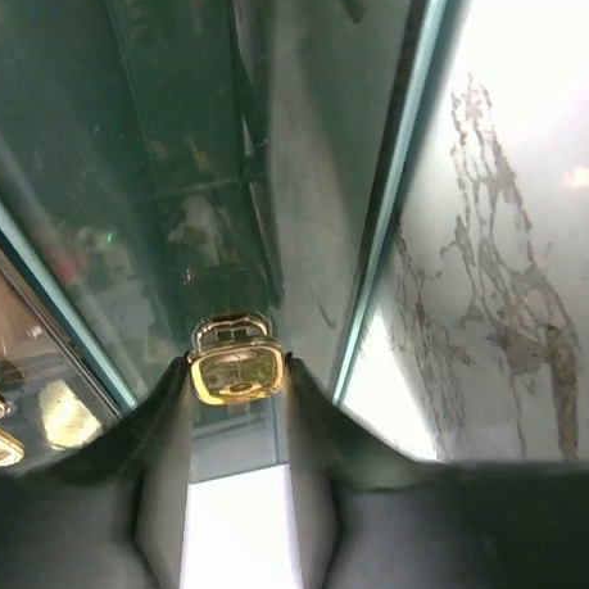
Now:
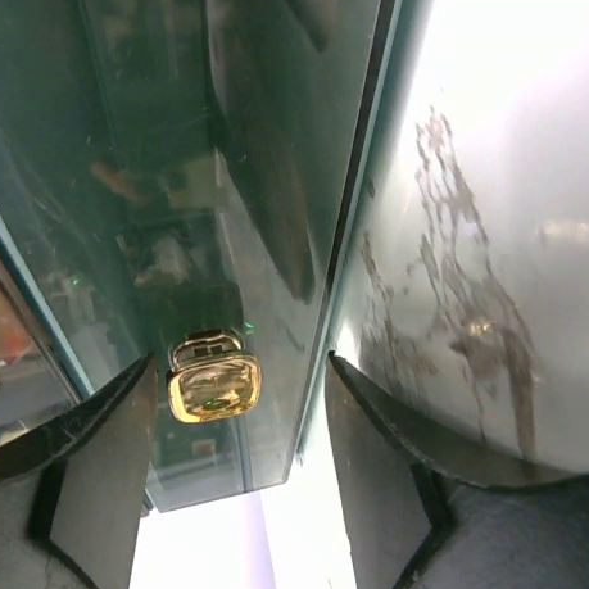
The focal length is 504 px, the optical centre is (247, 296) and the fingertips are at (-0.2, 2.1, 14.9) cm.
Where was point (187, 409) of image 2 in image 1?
[211, 392]
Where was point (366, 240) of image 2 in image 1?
[396, 218]
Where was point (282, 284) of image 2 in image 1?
[315, 258]
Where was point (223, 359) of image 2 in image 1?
[246, 345]
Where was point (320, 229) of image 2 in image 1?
[352, 206]
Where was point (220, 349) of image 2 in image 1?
[244, 333]
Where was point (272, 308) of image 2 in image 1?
[306, 281]
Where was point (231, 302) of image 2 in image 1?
[256, 284]
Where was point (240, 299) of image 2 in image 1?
[266, 279]
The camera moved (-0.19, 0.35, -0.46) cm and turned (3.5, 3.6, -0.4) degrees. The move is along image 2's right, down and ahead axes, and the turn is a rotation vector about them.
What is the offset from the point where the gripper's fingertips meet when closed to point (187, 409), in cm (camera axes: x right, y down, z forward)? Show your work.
Match in image 1: (211, 392)
Lens distortion: small
Without the rotation = (211, 392) rotated by (-3.5, -3.6, 0.4) degrees = (177, 425)
Parallax in y = 425 - 409 = 16 px
Pixels from centre = 425 - 296 = 129 px
Depth = (focal length · move down - pixels from centre · move ahead) / parallax = (504 · 0.35 - 129 · (-0.46)) / 16 = (176.4 - (-59.34)) / 16 = 235.74 / 16 = 14.7 cm
Right of the camera = (x - centre x) · depth / focal length = (187 - 247) · 14.7 / 504 = -1.8 cm
Down from the camera = (y - centre y) · depth / focal length = (409 - 296) · 14.7 / 504 = 3.3 cm
From the fingertips = (right, down, depth) - fingertips = (-1.8, 3.3, 14.7) - (-0.2, 2.1, 14.9) = (-1.6, 1.2, -0.2) cm
Between the fingers? yes
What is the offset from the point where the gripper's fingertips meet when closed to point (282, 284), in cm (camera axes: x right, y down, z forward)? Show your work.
Match in image 1: (315, 258)
Lens distortion: small
Without the rotation = (315, 258) rotated by (-3.5, -3.6, 0.4) degrees = (283, 289)
Parallax in y = 289 - 284 = 5 px, too small to triangulate
Depth ≈ 14.8 cm
Right of the camera = (x - centre x) · depth / focal length = (282 - 247) · 14.8 / 504 = 1.0 cm
Down from the camera = (y - centre y) · depth / focal length = (284 - 296) · 14.8 / 504 = -0.4 cm
From the fingertips = (right, down, depth) - fingertips = (1.0, -0.4, 14.8) - (-0.2, 2.1, 14.9) = (1.2, -2.5, -0.1) cm
Between the fingers? no
